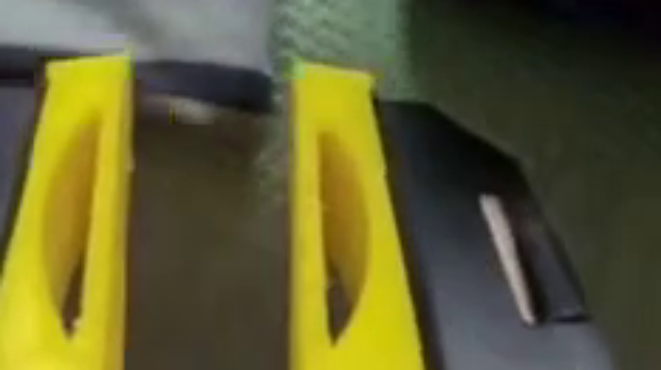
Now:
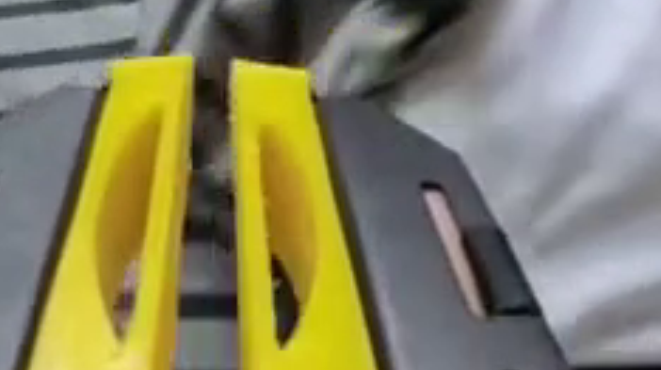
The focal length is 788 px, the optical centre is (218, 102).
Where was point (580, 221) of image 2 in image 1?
out of view
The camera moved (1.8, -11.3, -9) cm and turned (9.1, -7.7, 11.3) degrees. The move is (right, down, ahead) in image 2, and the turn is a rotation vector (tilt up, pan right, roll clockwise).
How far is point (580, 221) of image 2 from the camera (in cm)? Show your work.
Match in image 1: out of view, so can't triangulate
Depth ≈ 22.1 cm
